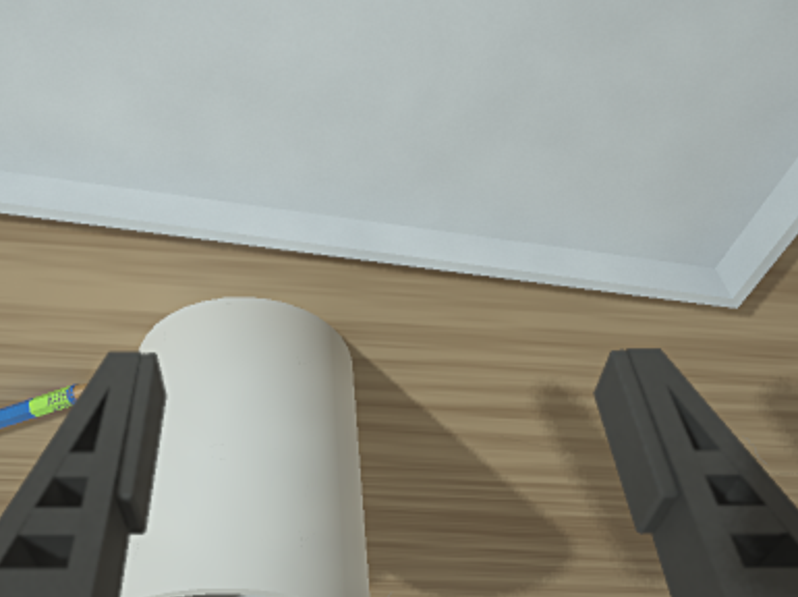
- Should you shift left or right to be lined up with the mug?
= left
- Should you shift left or right to be lined up with point <747, 272>?
= right
- Please estimate how far the mug lies ahead of the gripper tips along its pointing axis. (Unit: millimetres) Roughly is fine. Number only.
= 25
- gripper pushed 200 millimeters where it points... still short of point <747, 272>? Answer yes or no.
= no
